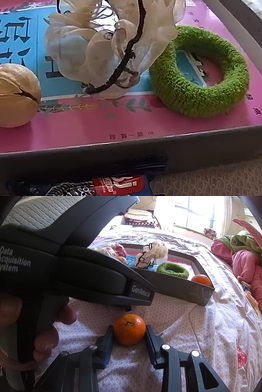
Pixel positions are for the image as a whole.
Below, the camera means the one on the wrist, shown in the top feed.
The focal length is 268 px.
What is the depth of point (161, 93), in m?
0.153
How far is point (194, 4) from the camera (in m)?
0.241
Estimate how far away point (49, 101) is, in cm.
15.2
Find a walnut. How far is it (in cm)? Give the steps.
Location: (11, 95)
Endpoints: (10, 63), (10, 128)
Size in pixels = 128 - 63 = 65 px
Physical size ≈ 3.2 cm
Distance = focal length × physical size / size in pixels = 268 × 3.2 / 65 = 13.2 cm
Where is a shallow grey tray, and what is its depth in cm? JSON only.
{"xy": [57, 157], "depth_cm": 10.1}
